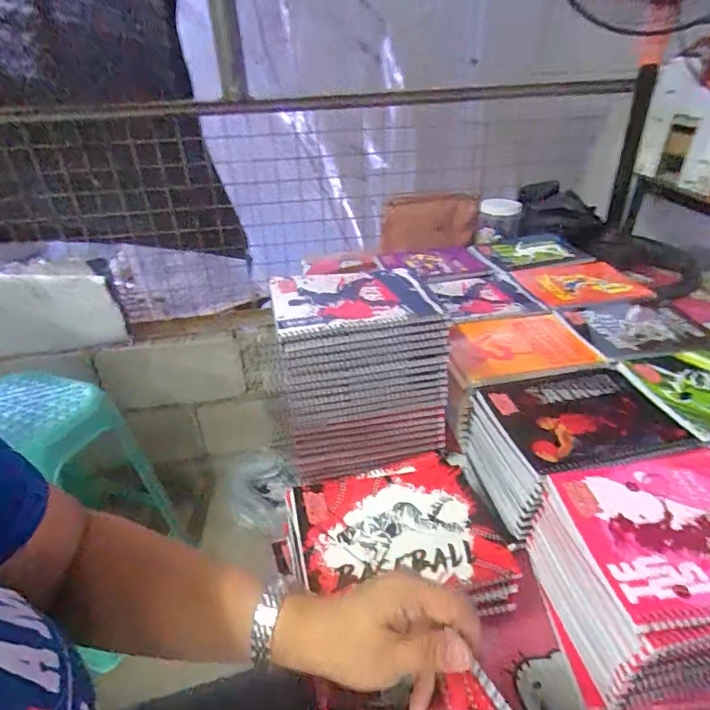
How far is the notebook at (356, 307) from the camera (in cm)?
60.6
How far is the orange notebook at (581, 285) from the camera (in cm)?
87.8
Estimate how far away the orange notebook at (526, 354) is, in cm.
70.0
